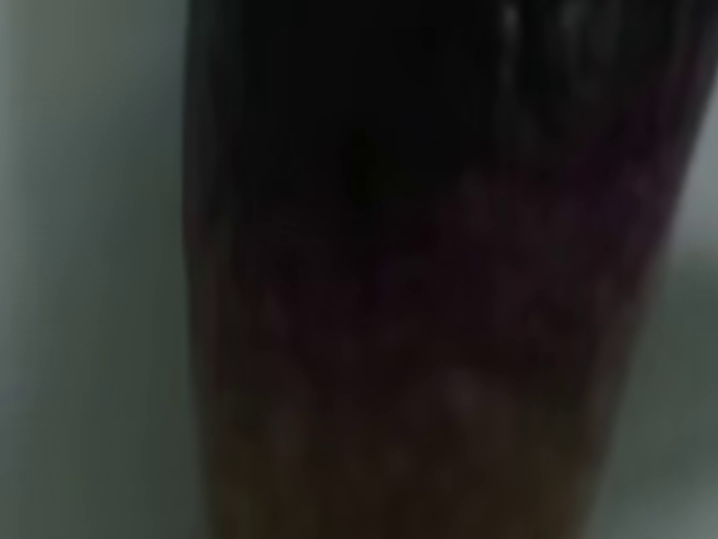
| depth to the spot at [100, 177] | 5.3 inches |
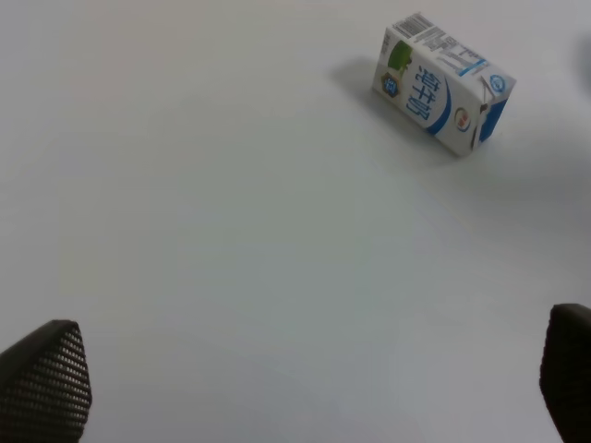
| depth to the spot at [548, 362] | 4.7 inches |
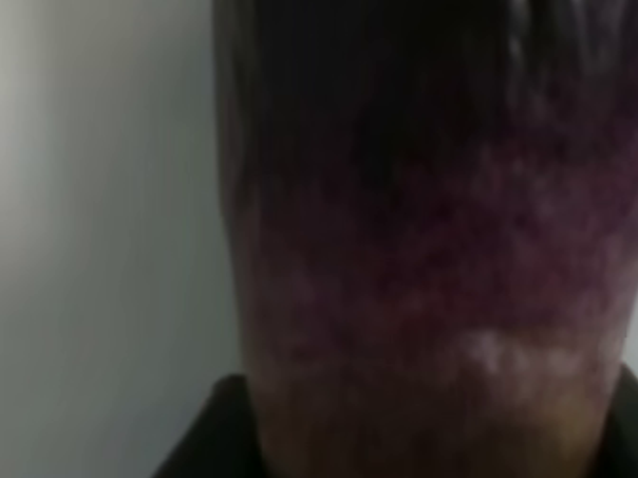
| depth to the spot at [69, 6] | 4.2 inches |
